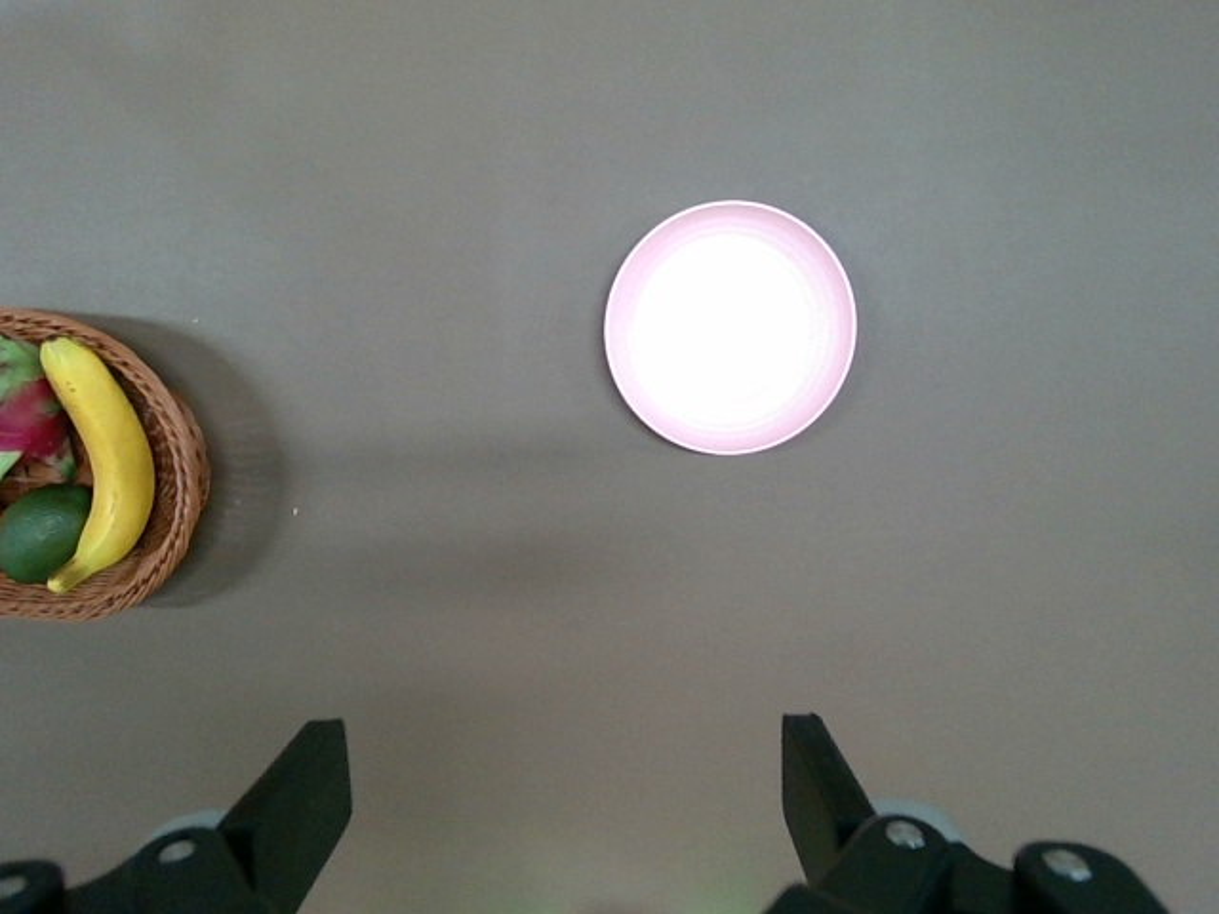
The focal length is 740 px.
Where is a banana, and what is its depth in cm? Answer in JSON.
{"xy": [105, 457], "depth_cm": 56.3}
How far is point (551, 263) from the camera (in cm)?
59.8
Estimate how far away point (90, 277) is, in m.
0.611
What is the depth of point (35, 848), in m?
0.700
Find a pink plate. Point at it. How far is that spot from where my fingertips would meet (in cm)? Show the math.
Where the fingertips would meet: pixel (565, 728), depth ≈ 16.4 cm
Pink plate: pixel (732, 328), depth ≈ 59.2 cm
Ahead = object depth - fingertip depth = 59.2 - 16.4 = 42.8 cm
Right of the fingertips ≈ 10.6 cm
Down from the fingertips ≈ -16.5 cm
Total distance = sqrt(ahead^2 + right^2 + down^2) = sqrt(42.8^2 + 10.6^2 + (-16.5)^2) = 47.1 cm
